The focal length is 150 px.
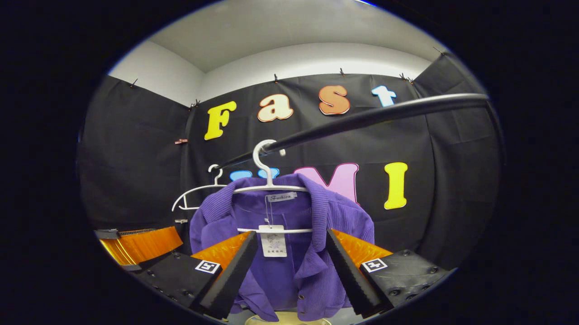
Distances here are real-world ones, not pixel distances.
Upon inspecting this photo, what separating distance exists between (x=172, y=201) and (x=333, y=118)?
4.174 ft

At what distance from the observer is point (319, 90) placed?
0.823 metres

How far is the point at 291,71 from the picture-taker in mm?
1217

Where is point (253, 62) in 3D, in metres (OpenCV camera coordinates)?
(-0.485, -1.527, 1.365)

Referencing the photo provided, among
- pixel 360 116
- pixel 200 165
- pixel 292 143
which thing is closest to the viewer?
pixel 360 116

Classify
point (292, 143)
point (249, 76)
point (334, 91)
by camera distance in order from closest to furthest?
point (292, 143) < point (334, 91) < point (249, 76)

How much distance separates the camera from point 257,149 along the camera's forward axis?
261mm

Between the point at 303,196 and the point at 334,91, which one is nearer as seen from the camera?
the point at 303,196

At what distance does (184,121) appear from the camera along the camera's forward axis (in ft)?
3.125

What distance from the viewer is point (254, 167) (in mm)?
822

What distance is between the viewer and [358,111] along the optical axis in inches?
29.55

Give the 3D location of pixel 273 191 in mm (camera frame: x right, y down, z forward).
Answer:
(-31, 54, 269)

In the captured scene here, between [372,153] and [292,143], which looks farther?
[372,153]

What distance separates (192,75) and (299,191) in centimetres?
231.0

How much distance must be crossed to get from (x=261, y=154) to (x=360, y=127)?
0.597 ft

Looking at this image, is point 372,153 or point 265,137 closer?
point 372,153

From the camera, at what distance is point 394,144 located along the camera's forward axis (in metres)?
0.677

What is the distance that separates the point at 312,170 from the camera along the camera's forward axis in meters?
0.756

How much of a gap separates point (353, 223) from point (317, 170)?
1.733 feet

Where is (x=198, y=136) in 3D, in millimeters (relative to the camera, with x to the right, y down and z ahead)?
(-708, -260, 935)

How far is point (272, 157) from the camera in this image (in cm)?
81.6

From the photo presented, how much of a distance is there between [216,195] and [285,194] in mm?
132

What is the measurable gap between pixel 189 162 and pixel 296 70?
4.662ft
